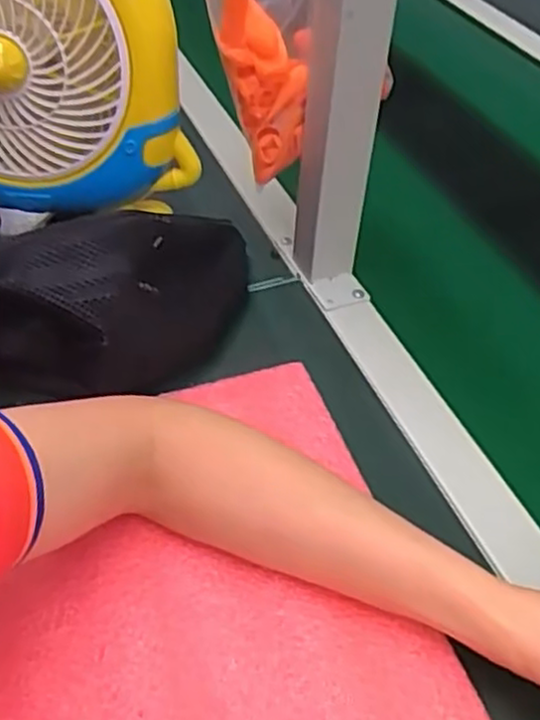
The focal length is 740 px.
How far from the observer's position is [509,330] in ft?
2.853

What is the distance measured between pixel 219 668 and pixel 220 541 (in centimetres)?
6.4

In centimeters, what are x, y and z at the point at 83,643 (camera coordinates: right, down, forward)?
(-9.7, 14.7, 37.8)

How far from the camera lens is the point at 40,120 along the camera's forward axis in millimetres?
555

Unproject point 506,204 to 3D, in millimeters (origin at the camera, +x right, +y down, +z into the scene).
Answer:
(254, -168, 812)

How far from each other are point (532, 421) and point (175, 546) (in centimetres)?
58.4

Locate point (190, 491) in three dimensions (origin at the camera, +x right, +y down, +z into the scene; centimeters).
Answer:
(-4.3, 7.0, 39.1)

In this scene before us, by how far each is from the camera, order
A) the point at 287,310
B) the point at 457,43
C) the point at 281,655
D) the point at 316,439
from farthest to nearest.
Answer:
1. the point at 457,43
2. the point at 287,310
3. the point at 316,439
4. the point at 281,655

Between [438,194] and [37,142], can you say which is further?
[438,194]

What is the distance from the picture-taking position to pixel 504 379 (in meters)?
0.892

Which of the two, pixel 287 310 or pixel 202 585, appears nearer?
pixel 202 585

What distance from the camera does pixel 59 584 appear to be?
1.309 feet

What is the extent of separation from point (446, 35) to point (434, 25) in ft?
0.113

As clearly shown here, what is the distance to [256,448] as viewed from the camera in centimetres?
40.2

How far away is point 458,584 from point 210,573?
132 millimetres

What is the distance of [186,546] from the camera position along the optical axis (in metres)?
0.416

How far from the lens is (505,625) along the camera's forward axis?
0.348 meters

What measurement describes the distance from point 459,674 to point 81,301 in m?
0.312

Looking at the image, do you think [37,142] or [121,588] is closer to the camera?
[121,588]

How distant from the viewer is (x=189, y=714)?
35.4 cm

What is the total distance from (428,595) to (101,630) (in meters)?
0.169

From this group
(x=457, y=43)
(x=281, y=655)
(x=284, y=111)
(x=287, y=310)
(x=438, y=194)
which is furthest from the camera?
(x=457, y=43)

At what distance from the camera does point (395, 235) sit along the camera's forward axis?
910 mm
